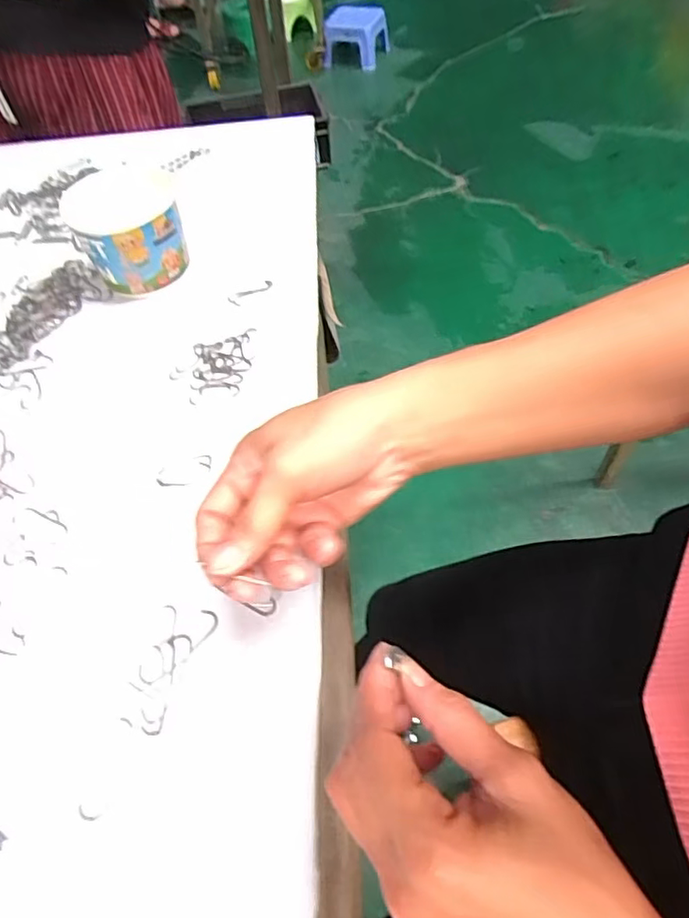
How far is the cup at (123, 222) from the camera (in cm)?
51.1
